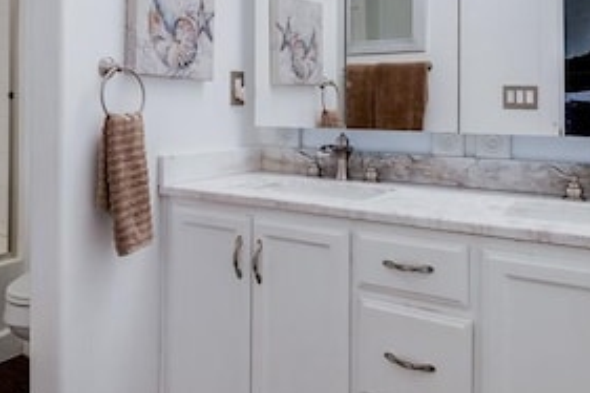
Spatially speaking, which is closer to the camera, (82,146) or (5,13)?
(82,146)

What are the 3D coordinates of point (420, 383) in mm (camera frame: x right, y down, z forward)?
(292, 432, 1482)

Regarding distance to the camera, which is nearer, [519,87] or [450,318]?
[450,318]

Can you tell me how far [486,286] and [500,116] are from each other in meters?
0.66

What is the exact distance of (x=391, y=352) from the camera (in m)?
1.51

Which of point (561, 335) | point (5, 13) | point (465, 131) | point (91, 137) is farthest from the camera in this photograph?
point (5, 13)

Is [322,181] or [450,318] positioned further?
[322,181]

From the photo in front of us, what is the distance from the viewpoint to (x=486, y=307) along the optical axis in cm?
137

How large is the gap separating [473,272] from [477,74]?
28.8 inches

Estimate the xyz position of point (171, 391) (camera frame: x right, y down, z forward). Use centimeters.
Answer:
(-40, 60, 190)

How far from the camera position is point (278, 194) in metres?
1.71

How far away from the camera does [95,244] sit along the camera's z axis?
1.61 meters

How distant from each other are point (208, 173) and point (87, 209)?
51 cm

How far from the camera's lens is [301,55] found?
6.80 feet

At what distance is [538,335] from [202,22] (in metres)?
1.31

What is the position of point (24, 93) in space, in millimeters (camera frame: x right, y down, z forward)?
(-1296, -494, 2580)

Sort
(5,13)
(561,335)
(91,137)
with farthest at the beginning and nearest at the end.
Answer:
(5,13), (91,137), (561,335)

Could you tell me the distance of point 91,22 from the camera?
149cm

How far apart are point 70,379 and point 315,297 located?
2.27ft

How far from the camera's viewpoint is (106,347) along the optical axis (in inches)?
66.5

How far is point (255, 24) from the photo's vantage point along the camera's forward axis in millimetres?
2117

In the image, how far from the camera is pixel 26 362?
8.44ft

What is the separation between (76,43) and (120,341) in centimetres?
89
